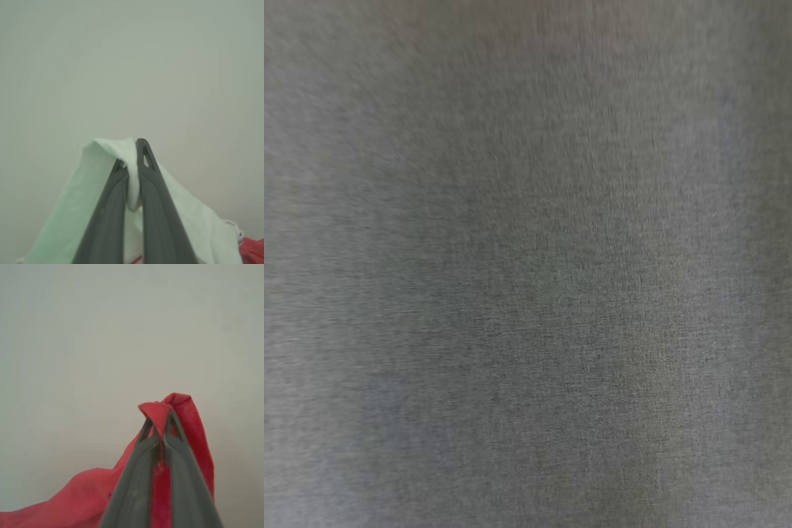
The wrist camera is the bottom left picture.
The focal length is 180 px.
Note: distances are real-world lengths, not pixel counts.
Straight-line distance, the spot at pixel (x=206, y=355) to the spot at pixel (x=116, y=414): 16.1cm.
Comparing the spot at pixel (x=10, y=457) with the spot at pixel (x=116, y=414), the object at greater depth is the spot at pixel (x=10, y=457).
As the crow flies, the spot at pixel (x=15, y=385) to the spot at pixel (x=219, y=340) is 44.2cm.
